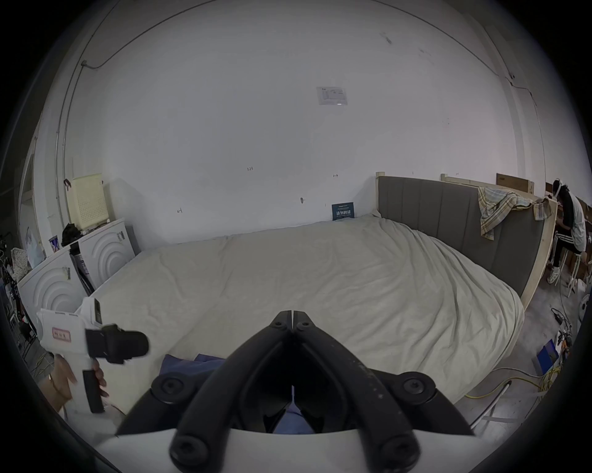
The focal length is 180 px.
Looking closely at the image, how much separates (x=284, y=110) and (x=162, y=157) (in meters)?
1.027

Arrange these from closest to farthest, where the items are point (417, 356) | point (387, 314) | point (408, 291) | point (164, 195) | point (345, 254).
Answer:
1. point (417, 356)
2. point (387, 314)
3. point (408, 291)
4. point (345, 254)
5. point (164, 195)

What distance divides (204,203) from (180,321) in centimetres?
99.4

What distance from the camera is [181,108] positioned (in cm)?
92.9

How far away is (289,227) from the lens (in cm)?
132.7

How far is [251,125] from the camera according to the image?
1059 millimetres

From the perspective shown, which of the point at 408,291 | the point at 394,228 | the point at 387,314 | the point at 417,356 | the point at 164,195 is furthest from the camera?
the point at 164,195

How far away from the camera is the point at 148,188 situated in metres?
1.109

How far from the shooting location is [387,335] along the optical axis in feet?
1.110

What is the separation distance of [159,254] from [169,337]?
0.890 metres

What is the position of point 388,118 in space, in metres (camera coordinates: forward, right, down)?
(1.092, 0.763, -0.980)

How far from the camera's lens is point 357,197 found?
129.8 cm

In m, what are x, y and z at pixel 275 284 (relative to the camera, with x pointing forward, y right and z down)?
(0.606, -0.074, 0.169)

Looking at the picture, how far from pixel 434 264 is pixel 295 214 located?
980 mm

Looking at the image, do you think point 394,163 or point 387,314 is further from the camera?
point 394,163

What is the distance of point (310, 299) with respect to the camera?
1.681 ft

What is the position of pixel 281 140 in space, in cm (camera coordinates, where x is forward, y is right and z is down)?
(111.9, -10.4, -68.4)

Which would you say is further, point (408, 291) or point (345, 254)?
point (345, 254)

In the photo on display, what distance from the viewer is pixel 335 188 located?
1262 millimetres

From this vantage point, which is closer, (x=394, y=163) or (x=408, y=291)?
(x=408, y=291)

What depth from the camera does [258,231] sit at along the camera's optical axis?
123.6 centimetres

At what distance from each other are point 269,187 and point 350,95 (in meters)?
0.986

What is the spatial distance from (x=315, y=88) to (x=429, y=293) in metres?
1.433
